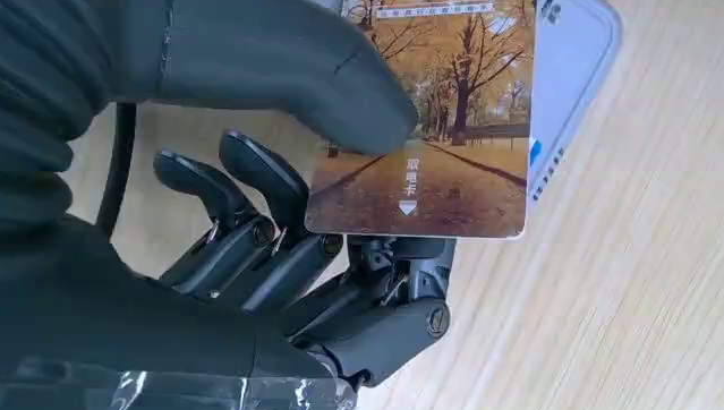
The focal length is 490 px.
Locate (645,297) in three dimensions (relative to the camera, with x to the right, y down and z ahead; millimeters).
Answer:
(134, 44, 219)

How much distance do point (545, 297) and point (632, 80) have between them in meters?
0.101

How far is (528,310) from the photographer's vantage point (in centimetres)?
20.9

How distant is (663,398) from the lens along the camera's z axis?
0.231m

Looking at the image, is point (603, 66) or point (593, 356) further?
point (593, 356)

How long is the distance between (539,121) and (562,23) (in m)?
0.034

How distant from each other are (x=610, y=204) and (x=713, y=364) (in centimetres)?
10.9

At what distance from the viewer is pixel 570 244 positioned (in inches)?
8.14

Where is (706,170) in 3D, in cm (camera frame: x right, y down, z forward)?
(15.9, -1.6, 21.2)

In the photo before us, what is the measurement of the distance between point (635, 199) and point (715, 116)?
5.4 centimetres

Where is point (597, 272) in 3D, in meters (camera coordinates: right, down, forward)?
(0.107, 0.031, 0.212)

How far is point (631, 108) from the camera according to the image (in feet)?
0.662

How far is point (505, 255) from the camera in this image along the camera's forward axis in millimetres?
201

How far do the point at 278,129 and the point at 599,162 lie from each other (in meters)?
0.135

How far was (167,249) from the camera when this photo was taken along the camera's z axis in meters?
0.188

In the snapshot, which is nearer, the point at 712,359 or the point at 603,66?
the point at 603,66

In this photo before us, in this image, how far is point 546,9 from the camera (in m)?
0.162

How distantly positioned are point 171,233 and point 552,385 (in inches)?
6.96

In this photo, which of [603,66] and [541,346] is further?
[541,346]

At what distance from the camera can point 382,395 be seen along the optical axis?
0.673ft

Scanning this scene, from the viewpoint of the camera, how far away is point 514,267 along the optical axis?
204mm
